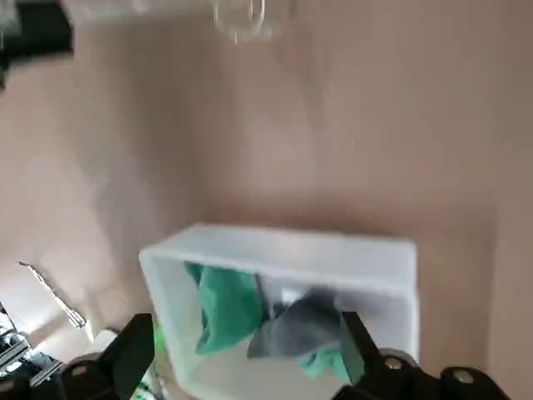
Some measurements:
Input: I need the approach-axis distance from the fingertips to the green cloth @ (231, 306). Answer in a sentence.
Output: The approach-axis offset between the TCP and the green cloth @ (231, 306) is 27.8 cm.
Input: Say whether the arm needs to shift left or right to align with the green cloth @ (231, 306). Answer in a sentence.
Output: In the photo, the green cloth @ (231, 306) is found to the left of the gripper.
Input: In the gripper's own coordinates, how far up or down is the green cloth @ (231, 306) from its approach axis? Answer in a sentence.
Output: For the arm to point straight at the green cloth @ (231, 306), its up/down shift in the end effector's frame is 12.4 cm down.
